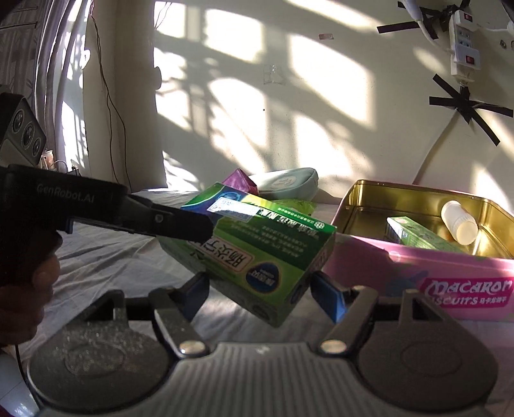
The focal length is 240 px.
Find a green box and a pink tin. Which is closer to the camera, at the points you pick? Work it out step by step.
Green box: at (257, 250), depth: about 13.8 cm
Pink tin: at (418, 266), depth: about 17.2 cm
Comparison: 13.8 < 17.2
Answer: green box
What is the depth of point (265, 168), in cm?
58.2
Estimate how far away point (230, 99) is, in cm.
54.6
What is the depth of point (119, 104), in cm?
70.2
